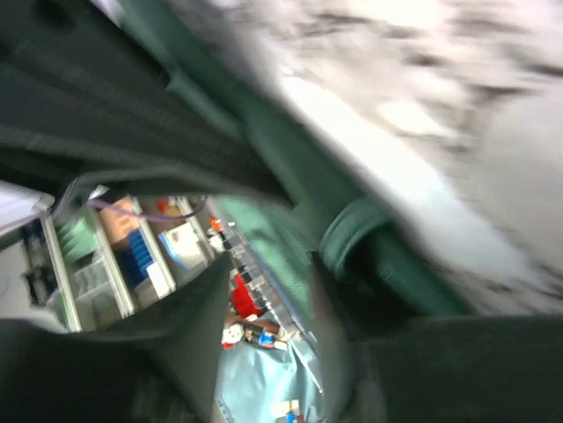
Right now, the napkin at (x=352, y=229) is 7 centimetres from the gripper tips.
